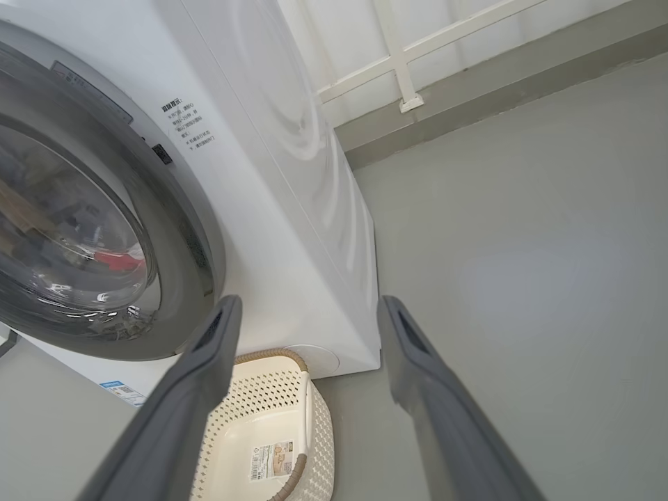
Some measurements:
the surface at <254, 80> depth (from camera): 39.3 centimetres.
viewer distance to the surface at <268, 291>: 45.8 centimetres.
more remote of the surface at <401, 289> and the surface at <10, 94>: The surface at <401, 289>.
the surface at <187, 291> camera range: 39.4 centimetres.
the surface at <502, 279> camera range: 61.9 centimetres.
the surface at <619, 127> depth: 76.6 centimetres.
